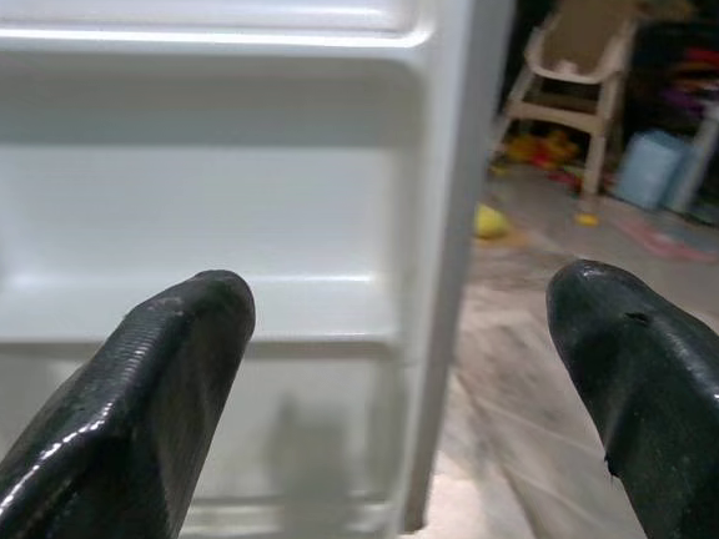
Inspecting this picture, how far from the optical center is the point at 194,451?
7.3 cm

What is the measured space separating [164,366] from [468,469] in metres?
1.022

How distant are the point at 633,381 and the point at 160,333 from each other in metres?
0.068

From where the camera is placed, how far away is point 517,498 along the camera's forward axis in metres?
0.948

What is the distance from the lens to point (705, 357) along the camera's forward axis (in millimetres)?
65

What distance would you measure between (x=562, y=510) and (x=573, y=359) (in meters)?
1.007

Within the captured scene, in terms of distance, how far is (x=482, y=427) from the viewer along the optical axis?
105.9 centimetres

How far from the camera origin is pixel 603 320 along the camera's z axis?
8.0 centimetres

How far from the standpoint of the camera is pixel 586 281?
0.092 m

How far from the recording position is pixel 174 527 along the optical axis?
0.073m

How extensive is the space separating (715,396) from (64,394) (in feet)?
0.270

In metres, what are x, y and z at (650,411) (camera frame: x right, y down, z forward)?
(0.041, 0.020, 0.070)

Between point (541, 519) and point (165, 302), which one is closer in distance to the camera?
point (165, 302)

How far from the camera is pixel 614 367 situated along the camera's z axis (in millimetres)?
78

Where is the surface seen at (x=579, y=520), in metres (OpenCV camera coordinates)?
(0.407, 0.465, 0.923)

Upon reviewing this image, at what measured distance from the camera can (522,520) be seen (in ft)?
3.012

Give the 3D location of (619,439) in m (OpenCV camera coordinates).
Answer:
(0.041, 0.027, 0.079)

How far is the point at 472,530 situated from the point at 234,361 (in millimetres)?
953
